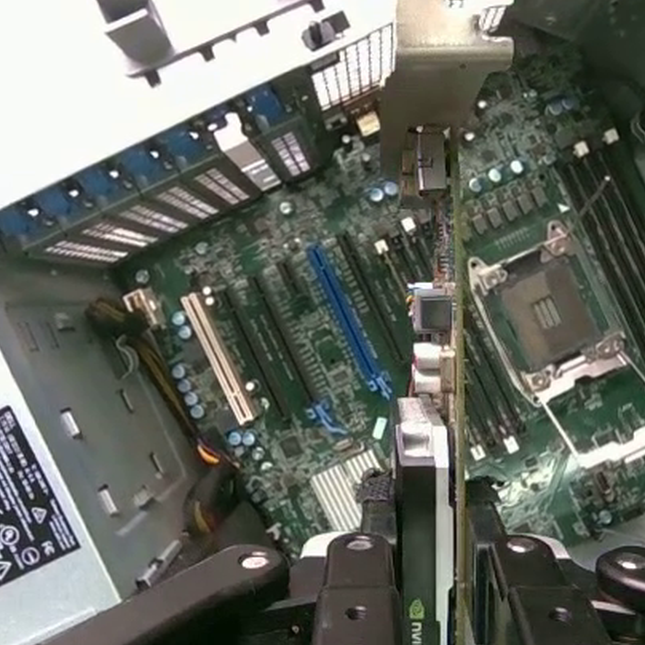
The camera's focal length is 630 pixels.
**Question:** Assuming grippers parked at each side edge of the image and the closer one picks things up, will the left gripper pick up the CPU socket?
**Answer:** no

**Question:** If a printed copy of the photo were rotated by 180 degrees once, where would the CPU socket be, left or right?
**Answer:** left

